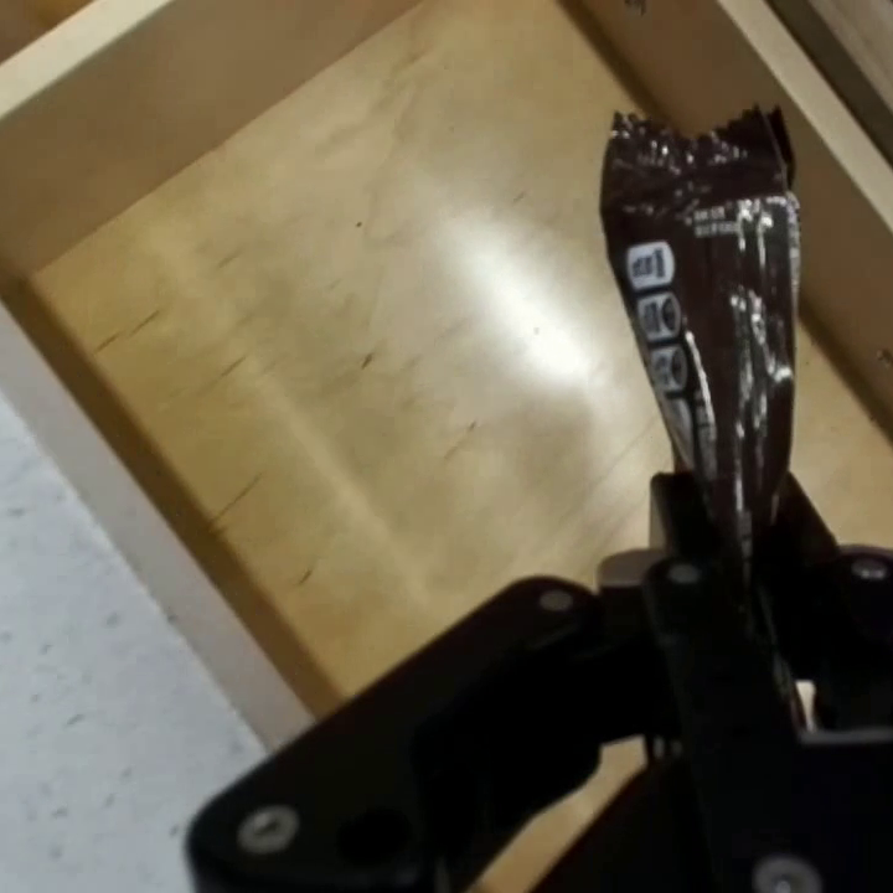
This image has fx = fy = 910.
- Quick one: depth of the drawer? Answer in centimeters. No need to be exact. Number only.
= 36
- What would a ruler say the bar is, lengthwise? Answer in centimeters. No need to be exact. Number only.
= 6
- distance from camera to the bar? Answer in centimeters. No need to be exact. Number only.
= 14
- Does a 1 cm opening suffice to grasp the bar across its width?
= no
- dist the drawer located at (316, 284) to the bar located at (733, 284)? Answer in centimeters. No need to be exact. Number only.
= 25
